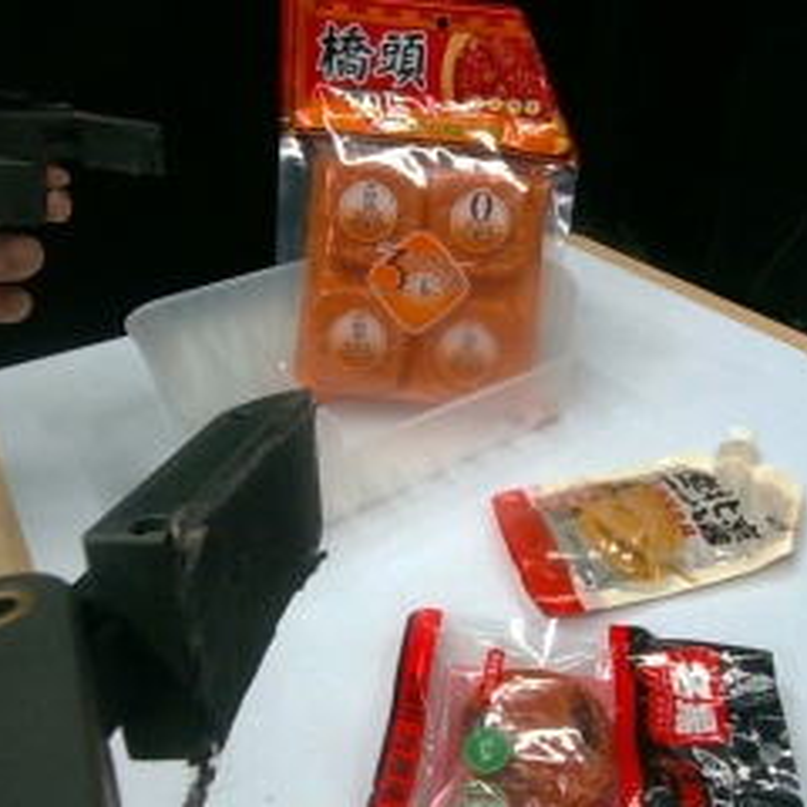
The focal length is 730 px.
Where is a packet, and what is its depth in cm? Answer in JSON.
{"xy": [643, 532], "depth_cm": 36.5}
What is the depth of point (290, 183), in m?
0.450
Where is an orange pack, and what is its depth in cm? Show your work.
Pixel: (425, 142)
Endpoints: (284, 199), (570, 203)
Size in pixels = sqrt((570 - 284)^2 + (203 - 199)^2) = 286 px
Physical size ≈ 17.7 cm
Depth = focal length * physical size / size in pixels = 730 * 17.7 / 286 = 45.2 cm
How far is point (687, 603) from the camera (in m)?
0.350
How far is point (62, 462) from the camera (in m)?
0.439
